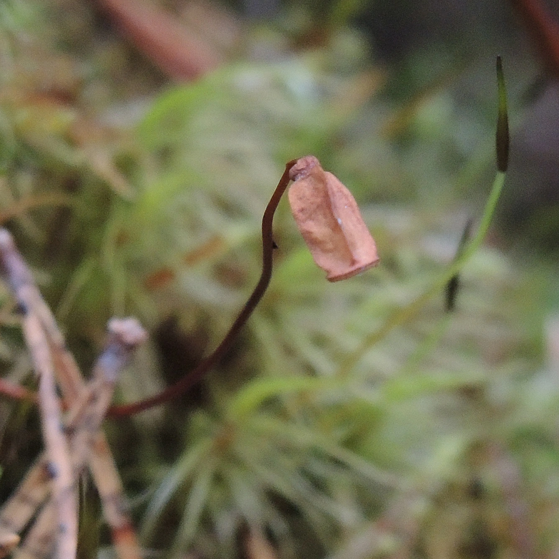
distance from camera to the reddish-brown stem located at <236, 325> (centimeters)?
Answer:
~3.1 centimeters.
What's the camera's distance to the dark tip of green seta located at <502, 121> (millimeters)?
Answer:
~31 millimeters.
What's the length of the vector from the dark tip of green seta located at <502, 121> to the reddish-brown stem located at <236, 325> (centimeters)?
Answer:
~1.3 centimeters.
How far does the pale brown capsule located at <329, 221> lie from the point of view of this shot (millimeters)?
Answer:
~27 millimeters.
